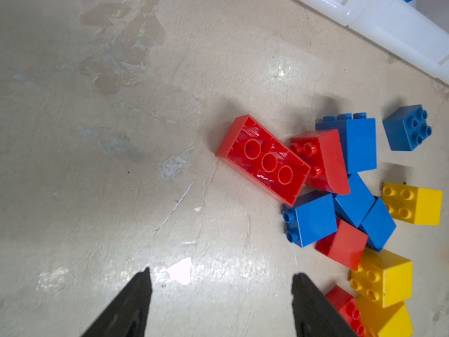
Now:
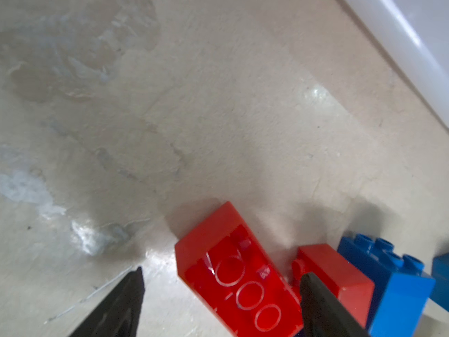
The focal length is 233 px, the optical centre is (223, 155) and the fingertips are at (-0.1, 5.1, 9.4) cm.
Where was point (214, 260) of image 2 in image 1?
[241, 145]
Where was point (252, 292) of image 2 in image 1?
[270, 160]
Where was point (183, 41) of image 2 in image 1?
[179, 33]
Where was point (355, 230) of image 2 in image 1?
[322, 116]
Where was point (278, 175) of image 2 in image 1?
[260, 95]
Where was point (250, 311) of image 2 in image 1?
[273, 172]
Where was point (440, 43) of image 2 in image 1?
out of view
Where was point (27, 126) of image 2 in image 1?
[111, 109]
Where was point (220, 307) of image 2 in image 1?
[254, 174]
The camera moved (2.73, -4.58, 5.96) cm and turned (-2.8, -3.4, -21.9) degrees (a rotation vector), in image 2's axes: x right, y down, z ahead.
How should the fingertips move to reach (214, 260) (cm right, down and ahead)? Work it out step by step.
Same point in image 1: (241, 145)
Lens distortion: small
Corrected for the turn = (241, 145) rotated by (2.8, 3.4, 21.9) degrees = (259, 144)
Disparity in y = 144 - 260 = -116 px
Pixels from centre = 144 - 155 = -11 px
Depth = (focal length × move down - pixels from centre × move ahead) / disparity = (233 × (-4.58) - (-11) × 5.96) / (-116) = (-1067.14 - (-65.56)) / (-116) = -1001.58 / (-116) = 8.6 cm
Right of the camera ≈ -0.3 cm
Down from the camera ≈ 3.7 cm
From the fingertips = (right, down, depth) - fingertips = (-0.3, 3.7, 8.6) - (-0.1, 5.1, 9.4) = (-0.2, -1.4, -0.8) cm
Between the fingers? maybe
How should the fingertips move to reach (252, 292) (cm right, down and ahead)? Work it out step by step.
Same point in image 1: (270, 160)
Lens distortion: small
Corrected for the turn = (270, 160) rotated by (2.8, 3.4, 21.9) degrees = (281, 169)
Disparity in y = 169 - 292 = -123 px
Pixels from centre = 169 - 155 = 14 px
Depth = (focal length × move down - pixels from centre × move ahead) / disparity = (233 × (-4.58) - 14 × 5.96) / (-123) = (-1067.14 - 83.44) / (-123) = -1150.58 / (-123) = 9.4 cm
Right of the camera ≈ 1.1 cm
Down from the camera ≈ 5.2 cm
From the fingertips = (right, down, depth) - fingertips = (1.1, 5.2, 9.4) - (-0.1, 5.1, 9.4) = (1.2, 0.1, 0.0) cm
Between the fingers? yes
